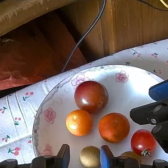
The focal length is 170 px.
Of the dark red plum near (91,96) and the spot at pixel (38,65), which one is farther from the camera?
The spot at pixel (38,65)
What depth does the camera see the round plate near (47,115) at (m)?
0.206 meters
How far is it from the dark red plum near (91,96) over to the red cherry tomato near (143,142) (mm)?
79 millimeters
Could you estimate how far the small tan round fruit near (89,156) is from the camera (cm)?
15.9 centimeters
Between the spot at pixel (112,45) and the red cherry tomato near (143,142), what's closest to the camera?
The red cherry tomato near (143,142)
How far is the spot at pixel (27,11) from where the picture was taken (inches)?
6.8 inches
